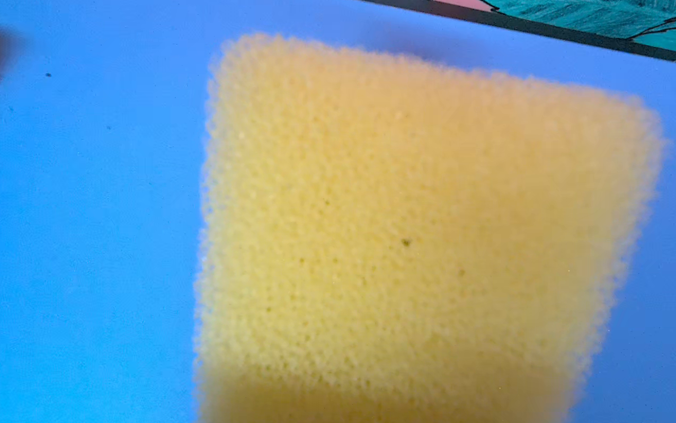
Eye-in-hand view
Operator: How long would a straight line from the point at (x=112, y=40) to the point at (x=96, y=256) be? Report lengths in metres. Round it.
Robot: Just about 0.08 metres.
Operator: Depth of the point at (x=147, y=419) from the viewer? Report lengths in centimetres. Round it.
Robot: 11 centimetres from the camera.
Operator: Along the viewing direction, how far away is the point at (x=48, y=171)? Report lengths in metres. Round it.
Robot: It's about 0.13 metres away.
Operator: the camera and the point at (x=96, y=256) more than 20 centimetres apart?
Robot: no
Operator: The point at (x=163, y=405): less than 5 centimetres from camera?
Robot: no
